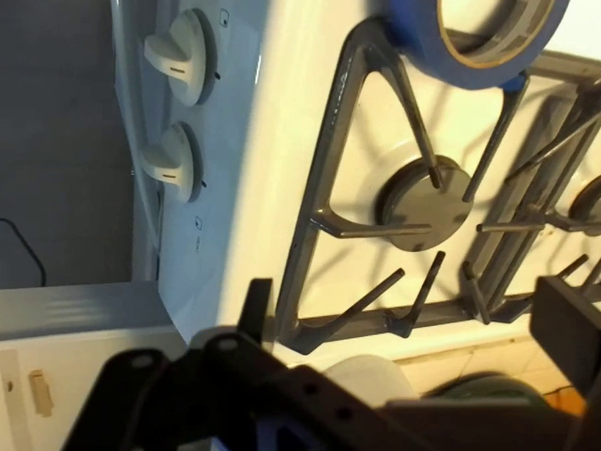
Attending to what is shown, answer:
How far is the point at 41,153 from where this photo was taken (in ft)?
3.859

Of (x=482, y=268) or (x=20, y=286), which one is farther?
(x=20, y=286)

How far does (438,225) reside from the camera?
384 millimetres

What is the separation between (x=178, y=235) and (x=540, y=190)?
1.017ft

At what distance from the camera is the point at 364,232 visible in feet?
1.098

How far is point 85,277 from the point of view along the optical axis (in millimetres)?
1420

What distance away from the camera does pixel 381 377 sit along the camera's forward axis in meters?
0.469

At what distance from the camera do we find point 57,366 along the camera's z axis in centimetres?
57.2

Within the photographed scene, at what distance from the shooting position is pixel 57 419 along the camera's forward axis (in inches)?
24.64

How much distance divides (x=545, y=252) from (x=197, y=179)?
0.366 meters

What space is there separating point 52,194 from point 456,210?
1.143 meters

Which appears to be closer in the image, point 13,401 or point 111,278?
point 13,401

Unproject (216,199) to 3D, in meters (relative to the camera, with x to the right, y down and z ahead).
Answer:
(-0.056, -0.017, 0.325)

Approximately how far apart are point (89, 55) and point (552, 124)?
3.316 feet

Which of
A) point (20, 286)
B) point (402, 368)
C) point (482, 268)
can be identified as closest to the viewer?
point (482, 268)

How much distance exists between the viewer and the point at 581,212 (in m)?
0.459

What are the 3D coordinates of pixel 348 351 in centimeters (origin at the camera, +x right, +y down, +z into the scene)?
(4.7, 12.2, 46.3)

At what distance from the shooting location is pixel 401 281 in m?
0.442

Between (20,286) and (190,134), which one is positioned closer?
(190,134)

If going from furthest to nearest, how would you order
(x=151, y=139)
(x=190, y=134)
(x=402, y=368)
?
(x=402, y=368), (x=151, y=139), (x=190, y=134)

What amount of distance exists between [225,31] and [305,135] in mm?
75

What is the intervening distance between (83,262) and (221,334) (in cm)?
140.6

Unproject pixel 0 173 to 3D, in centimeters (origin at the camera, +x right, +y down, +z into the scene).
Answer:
(-71.1, -12.4, 117.2)
